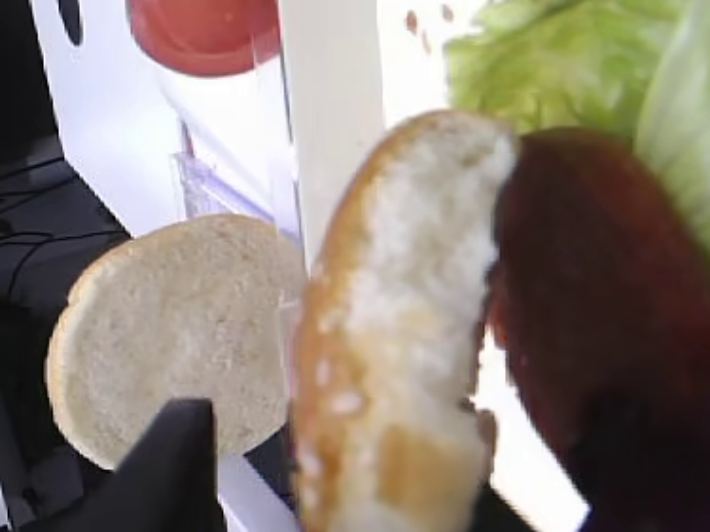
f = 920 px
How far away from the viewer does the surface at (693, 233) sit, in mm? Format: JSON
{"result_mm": 119}
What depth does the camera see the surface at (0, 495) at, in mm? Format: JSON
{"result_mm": 742}
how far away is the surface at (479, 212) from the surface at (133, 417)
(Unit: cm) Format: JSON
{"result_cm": 22.8}
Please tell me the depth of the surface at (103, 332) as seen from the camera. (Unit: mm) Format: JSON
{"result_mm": 277}
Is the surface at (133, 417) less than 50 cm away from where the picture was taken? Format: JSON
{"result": true}
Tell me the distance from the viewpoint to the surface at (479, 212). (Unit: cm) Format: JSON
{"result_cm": 8.5}
